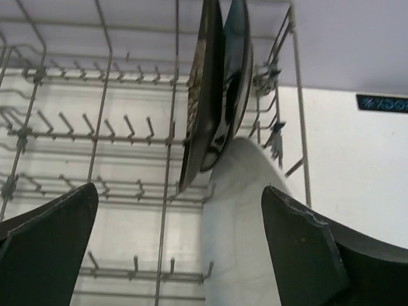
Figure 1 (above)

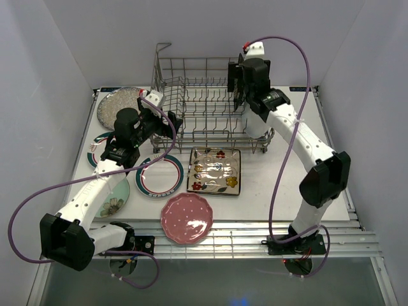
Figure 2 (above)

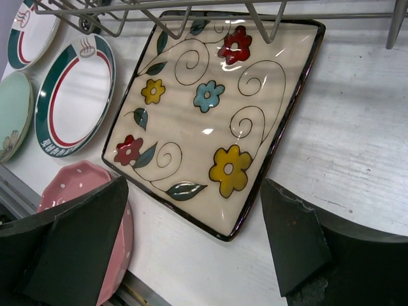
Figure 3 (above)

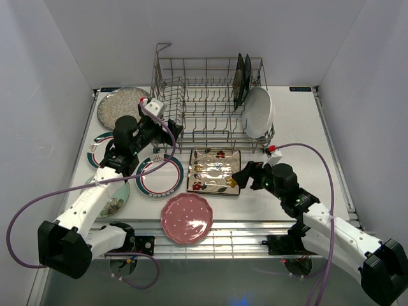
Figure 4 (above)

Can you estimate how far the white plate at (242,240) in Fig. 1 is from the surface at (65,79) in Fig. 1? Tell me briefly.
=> Close to 38.9 cm.
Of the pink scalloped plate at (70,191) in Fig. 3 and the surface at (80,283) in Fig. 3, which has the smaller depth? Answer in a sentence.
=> That's the surface at (80,283) in Fig. 3.
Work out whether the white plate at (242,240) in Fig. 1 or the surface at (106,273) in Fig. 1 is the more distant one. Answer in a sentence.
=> The surface at (106,273) in Fig. 1 is farther.
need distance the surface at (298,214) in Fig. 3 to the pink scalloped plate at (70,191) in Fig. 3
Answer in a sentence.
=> It's about 35.7 cm.
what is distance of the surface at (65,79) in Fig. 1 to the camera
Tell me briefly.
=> Estimated at 49.7 cm.
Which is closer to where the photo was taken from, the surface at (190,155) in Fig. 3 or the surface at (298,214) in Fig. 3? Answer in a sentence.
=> It's the surface at (298,214) in Fig. 3.
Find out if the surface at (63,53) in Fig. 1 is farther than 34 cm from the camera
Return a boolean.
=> True
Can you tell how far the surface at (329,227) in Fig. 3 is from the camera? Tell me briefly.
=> 7.7 cm.
